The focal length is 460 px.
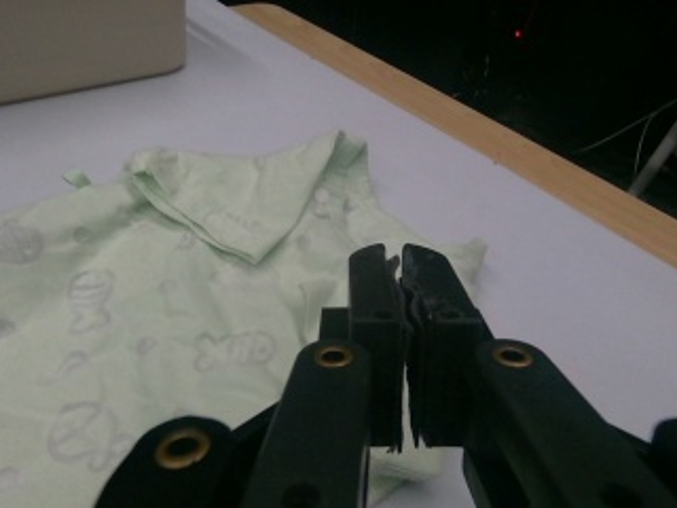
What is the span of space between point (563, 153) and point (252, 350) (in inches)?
68.33

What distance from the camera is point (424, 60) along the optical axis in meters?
1.47

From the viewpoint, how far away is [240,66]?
389mm

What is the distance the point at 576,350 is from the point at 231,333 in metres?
0.16

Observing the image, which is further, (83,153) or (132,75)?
(132,75)

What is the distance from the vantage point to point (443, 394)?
7.6cm

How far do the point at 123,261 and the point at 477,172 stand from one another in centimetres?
22.9

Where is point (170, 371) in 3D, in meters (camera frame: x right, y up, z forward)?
(-0.064, -0.045, 0.179)

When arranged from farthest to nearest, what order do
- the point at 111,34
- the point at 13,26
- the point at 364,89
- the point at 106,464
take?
the point at 364,89 > the point at 111,34 > the point at 13,26 > the point at 106,464

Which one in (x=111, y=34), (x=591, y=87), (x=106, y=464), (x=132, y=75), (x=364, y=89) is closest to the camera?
(x=106, y=464)

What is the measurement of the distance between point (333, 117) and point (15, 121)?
0.20 m

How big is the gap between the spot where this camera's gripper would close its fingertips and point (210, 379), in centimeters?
9.8

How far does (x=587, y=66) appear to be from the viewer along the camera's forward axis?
4.860 feet

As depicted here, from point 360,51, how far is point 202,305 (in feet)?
1.29

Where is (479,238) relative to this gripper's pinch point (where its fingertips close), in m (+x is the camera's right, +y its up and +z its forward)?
(0.070, 0.016, 0.156)

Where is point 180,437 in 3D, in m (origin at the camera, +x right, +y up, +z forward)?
(-0.020, -0.023, 0.058)

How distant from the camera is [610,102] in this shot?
145.3 cm

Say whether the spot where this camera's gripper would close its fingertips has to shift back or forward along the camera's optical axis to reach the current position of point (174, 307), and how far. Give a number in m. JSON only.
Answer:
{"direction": "forward", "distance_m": 0.087}

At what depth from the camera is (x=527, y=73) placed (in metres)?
1.70

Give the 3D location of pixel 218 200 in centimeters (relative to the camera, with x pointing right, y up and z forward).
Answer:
(-6.3, 2.9, 24.6)

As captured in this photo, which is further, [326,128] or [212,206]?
[326,128]

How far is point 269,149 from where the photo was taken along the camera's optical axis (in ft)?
1.00

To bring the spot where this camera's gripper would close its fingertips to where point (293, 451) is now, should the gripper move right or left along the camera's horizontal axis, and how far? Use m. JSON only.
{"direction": "left", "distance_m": 0.018}

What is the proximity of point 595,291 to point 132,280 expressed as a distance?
0.778 ft

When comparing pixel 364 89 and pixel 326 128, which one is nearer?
pixel 326 128

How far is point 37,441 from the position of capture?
157 millimetres

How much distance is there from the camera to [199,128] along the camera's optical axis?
313 millimetres
